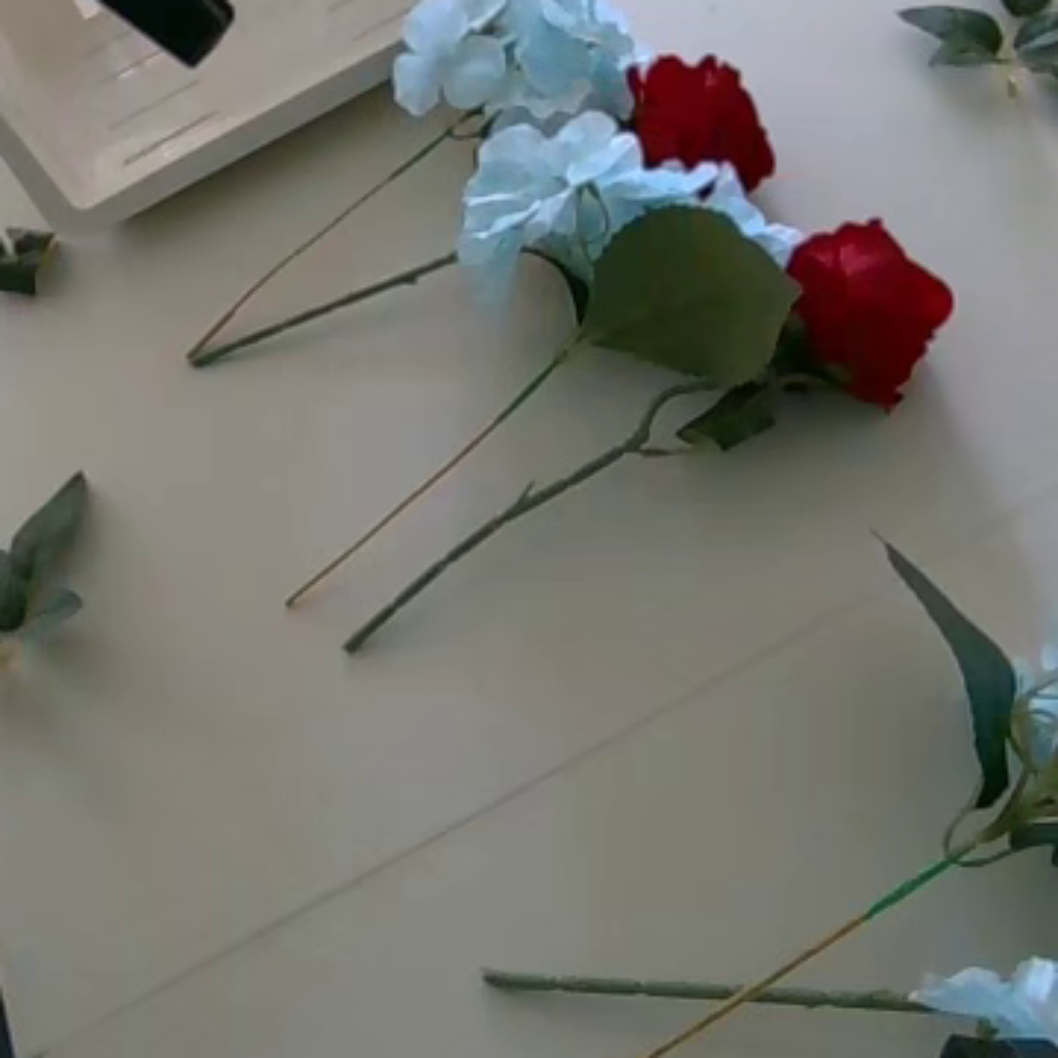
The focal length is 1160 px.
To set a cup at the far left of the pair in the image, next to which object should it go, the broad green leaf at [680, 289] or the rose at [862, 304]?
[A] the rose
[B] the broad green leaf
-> [B] the broad green leaf
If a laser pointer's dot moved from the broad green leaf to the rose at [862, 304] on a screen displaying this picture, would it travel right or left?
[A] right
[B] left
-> [A] right
